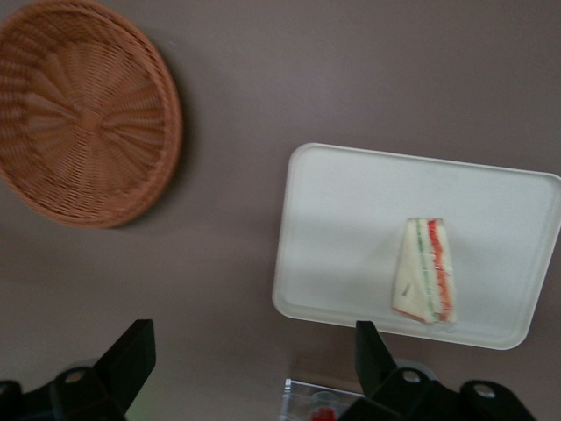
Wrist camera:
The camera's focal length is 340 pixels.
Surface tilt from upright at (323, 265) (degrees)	89°
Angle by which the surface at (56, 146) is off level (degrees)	2°
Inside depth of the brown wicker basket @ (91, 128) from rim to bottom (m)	0.048m
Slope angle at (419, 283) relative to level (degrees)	60°
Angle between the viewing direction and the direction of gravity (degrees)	13°
